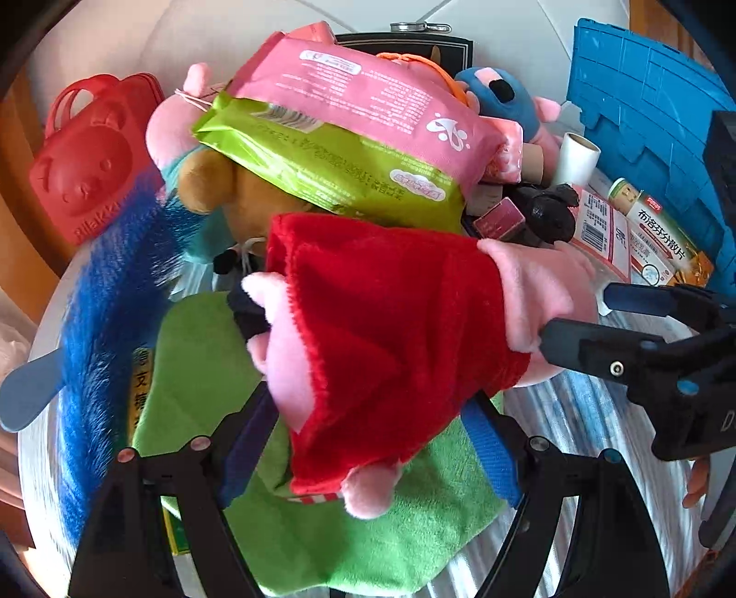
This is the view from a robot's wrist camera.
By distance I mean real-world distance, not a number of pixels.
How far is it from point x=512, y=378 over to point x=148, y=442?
16.5 cm.
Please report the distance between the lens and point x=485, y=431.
8.5 cm.
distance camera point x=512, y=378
10.0 cm.
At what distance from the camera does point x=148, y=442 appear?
9.4 cm.
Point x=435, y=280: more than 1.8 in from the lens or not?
Yes.
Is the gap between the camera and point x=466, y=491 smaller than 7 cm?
No.
